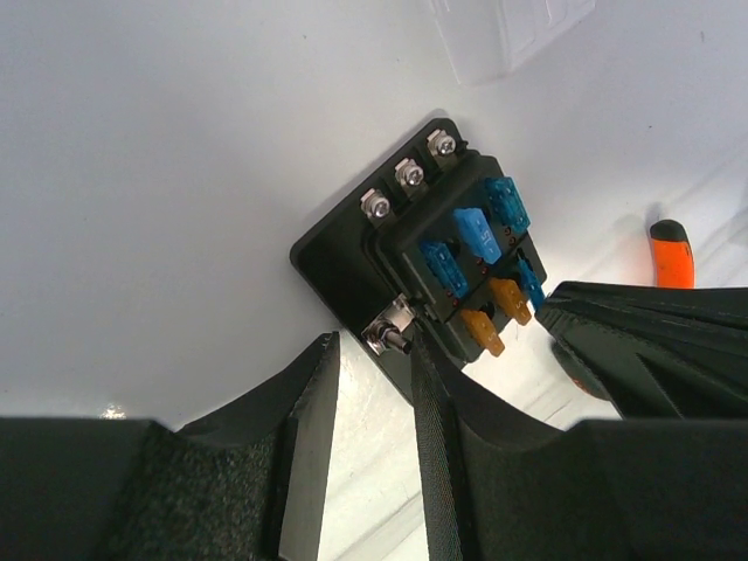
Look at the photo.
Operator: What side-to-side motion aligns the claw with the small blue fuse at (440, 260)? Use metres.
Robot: Maybe 0.026 metres right.
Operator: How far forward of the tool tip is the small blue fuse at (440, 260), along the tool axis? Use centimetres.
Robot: Approximately 1.2 centimetres.
